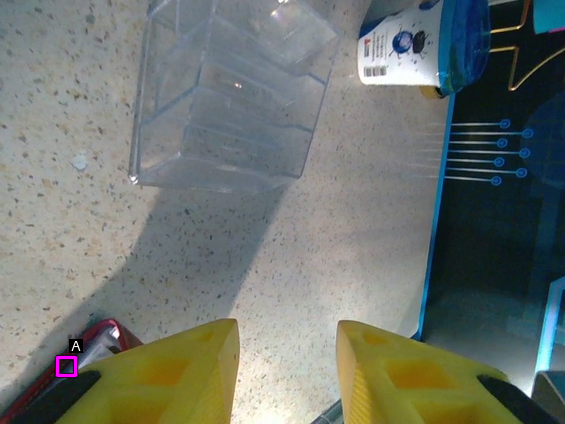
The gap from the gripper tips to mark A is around 15.5 centimeters.
